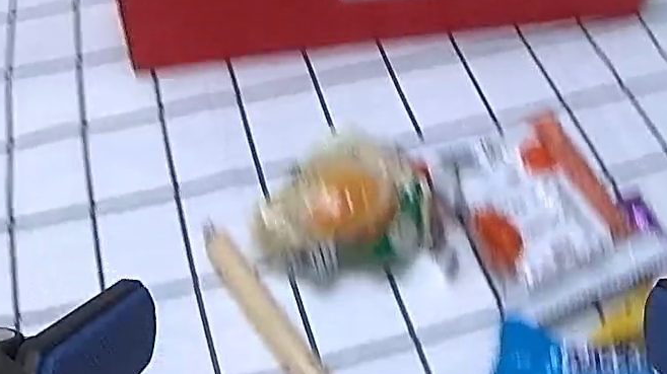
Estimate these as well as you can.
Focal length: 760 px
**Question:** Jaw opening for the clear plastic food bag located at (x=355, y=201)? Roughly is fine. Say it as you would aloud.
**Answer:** five centimetres

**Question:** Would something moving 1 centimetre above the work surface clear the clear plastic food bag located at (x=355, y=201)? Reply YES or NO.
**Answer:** NO

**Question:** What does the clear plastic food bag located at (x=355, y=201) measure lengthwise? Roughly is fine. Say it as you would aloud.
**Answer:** seven centimetres

